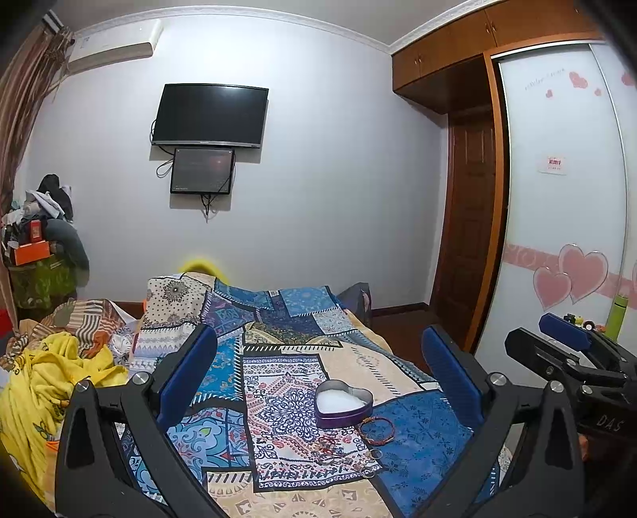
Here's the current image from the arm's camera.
> Please compute the straight-line distance between the point at <356, 61> and the point at <258, 293>. Give it in m. Roughly is fine. Answer in JSON.
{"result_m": 2.0}
> Tell me the distance between the camera and the point at <275, 455>. Give it in m. Roughly is fine. Answer in JSON.
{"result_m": 0.2}
> Camera-to-point at <258, 293> range? Give it in m. Roughly is fine. Answer in JSON.
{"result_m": 1.1}
